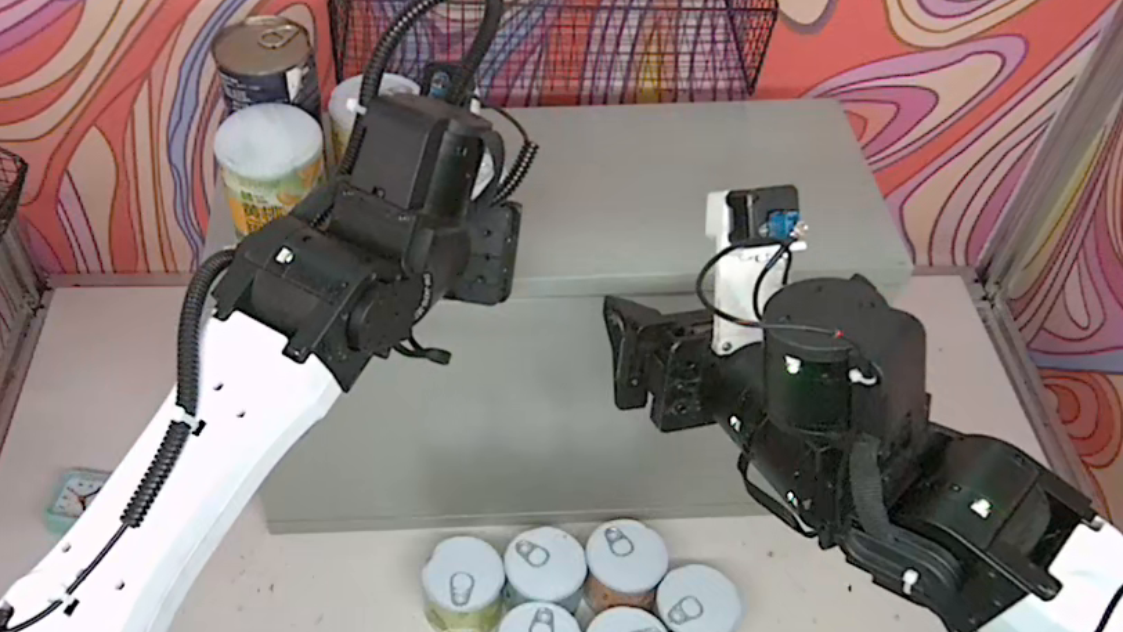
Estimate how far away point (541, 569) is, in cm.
92.3
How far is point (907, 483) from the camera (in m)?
0.496
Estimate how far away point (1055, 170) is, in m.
1.150
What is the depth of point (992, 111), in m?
1.121
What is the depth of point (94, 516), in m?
0.467
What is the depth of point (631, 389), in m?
0.605
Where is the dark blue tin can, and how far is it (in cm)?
(259, 58), 75.2 cm
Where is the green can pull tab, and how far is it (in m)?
(462, 577), 0.911 m
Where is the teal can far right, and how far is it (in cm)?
(701, 606), 89.9 cm
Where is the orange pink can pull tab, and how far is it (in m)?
(627, 555), 0.928 m
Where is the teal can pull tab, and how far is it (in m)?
(544, 564), 0.925 m
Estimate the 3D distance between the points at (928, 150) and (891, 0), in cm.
20.4
